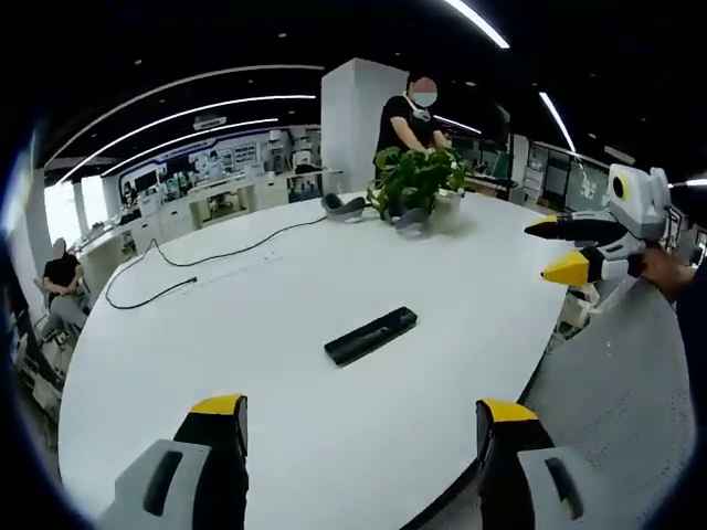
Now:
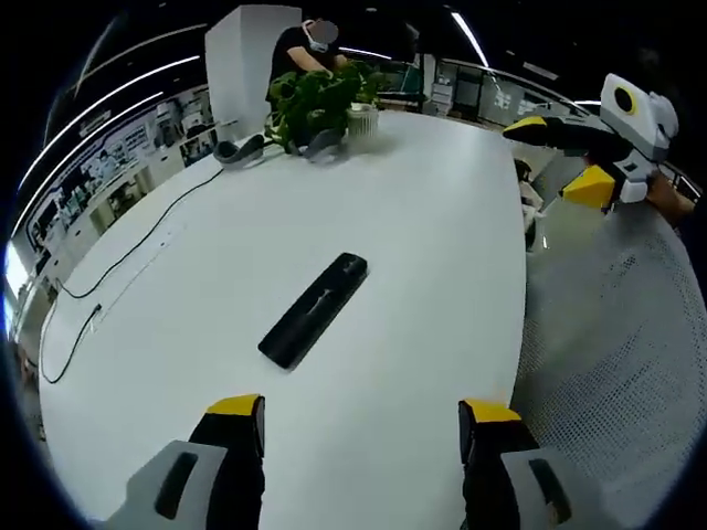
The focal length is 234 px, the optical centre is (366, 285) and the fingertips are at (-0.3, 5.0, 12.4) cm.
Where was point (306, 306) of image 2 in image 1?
[365, 332]
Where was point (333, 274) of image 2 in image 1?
[391, 318]
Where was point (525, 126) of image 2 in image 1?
[540, 224]
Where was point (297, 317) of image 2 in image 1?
[356, 337]
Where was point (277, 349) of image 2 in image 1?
[337, 352]
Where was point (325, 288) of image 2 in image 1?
[383, 325]
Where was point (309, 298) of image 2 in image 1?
[369, 328]
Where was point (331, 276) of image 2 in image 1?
[390, 319]
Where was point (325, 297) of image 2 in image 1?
[381, 331]
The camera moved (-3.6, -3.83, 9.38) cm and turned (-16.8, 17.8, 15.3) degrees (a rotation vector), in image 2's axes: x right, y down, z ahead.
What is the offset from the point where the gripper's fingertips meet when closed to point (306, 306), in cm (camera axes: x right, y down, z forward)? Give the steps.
Same point in image 1: (365, 332)
Lens distortion: small
Corrected for the turn = (365, 332) rotated by (16.8, -17.8, -15.3) degrees = (295, 272)
Shift in y = 272 − 306 = -34 px
Pixels from centre = 272 − 285 = -13 px
Depth = (focal length × move down − pixels from centre × move ahead) / shift = (234 × (-3.83) − (-13) × 9.38) / (-34) = (-896.22 − (-121.94)) / (-34) = -774.28 / (-34) = 22.8 cm
Right of the camera ≈ -6.0 cm
Down from the camera ≈ 2.1 cm
Offset = (right, down, depth) − fingertips = (-6.0, 2.1, 22.8) − (-0.3, 5.0, 12.4) = (-5.7, -2.9, 10.4) cm
Between the fingers? no
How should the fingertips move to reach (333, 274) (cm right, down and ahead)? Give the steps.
Same point in image 1: (391, 318)
Lens distortion: small
Corrected for the turn = (391, 318) rotated by (16.8, -17.8, -15.3) degrees = (316, 251)
Shift in y = 251 − 274 = -23 px
Pixels from centre = 251 − 285 = -34 px
Depth = (focal length × move down − pixels from centre × move ahead) / shift = (234 × (-3.83) − (-34) × 9.38) / (-23) = (-896.22 − (-318.92)) / (-23) = -577.3 / (-23) = 25.1 cm
Right of the camera = (x − centre x) × depth / focal length = (333 − 366) × 25.1 / 234 = -3.5 cm
Down from the camera = (y − centre y) × depth / focal length = (274 − 285) × 25.1 / 234 = -1.2 cm
Offset = (right, down, depth) − fingertips = (-3.5, -1.2, 25.1) − (-0.3, 5.0, 12.4) = (-3.2, -6.2, 12.7) cm
Between the fingers? no
